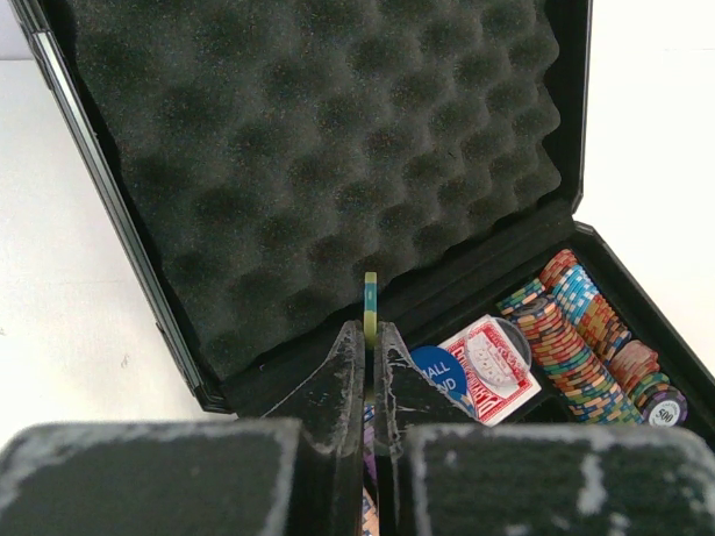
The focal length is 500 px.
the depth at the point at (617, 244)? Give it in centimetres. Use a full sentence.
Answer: The z-distance from the camera to the point at (617, 244) is 46.0cm.
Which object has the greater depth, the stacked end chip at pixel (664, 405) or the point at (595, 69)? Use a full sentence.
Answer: Between the stacked end chip at pixel (664, 405) and the point at (595, 69), the one lying at greater depth is the point at (595, 69).
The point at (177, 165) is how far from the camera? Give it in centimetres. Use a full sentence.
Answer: Seen from the camera, the point at (177, 165) lies at a depth of 22.3cm.
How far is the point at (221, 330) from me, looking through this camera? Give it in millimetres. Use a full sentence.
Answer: The distance between the lens and the point at (221, 330) is 258mm.
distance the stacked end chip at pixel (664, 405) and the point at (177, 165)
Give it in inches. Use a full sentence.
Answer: The direct distance between the stacked end chip at pixel (664, 405) and the point at (177, 165) works out to 14.5in.
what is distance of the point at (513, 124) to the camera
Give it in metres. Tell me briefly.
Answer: From the lens, the point at (513, 124) is about 0.336m away.
